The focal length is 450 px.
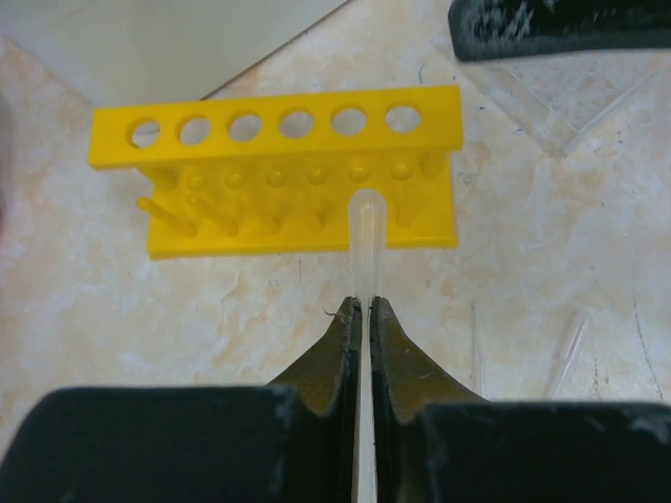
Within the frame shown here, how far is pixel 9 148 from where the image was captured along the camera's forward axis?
409 millimetres

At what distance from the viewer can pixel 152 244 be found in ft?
1.164

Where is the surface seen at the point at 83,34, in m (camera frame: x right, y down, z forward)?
(-0.150, -0.130, 0.278)

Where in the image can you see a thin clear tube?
(366,236)

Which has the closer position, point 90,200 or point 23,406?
point 23,406

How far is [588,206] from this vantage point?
32.5cm

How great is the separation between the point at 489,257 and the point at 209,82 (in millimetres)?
263

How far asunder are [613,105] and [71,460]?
412 mm

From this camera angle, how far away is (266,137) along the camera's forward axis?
27.2 centimetres

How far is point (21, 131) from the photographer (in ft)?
1.350

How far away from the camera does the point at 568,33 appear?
0.081 metres

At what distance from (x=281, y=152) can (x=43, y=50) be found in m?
0.157

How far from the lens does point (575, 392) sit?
0.296 meters

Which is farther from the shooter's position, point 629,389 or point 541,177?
point 541,177

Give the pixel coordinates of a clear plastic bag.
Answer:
(565, 100)

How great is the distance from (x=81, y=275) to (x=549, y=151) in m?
0.380

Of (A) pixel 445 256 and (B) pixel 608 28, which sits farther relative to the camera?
(A) pixel 445 256

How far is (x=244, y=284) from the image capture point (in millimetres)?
348

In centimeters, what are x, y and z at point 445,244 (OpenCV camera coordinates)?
(8.1, -0.5, 33.0)
